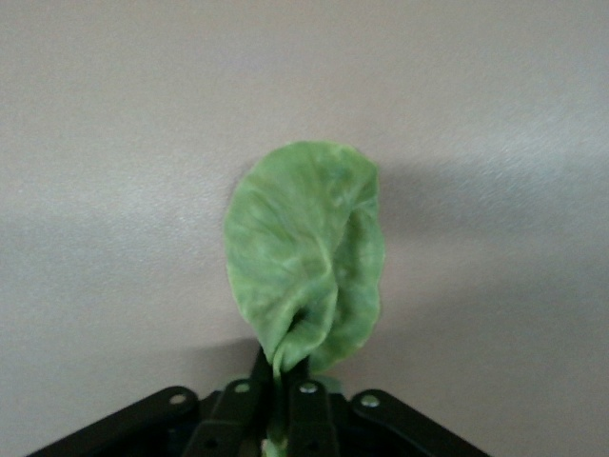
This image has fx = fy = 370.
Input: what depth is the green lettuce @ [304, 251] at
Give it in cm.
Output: Estimated at 14.0 cm.
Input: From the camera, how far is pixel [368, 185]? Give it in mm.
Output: Estimated at 149 mm.
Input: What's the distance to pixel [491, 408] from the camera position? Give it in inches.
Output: Somewhere near 6.3 in.
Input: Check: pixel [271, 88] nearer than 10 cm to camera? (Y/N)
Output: N
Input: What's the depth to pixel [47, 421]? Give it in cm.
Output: The camera is 16.3 cm from pixel [47, 421].
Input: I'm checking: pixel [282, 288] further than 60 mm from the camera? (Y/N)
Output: Y
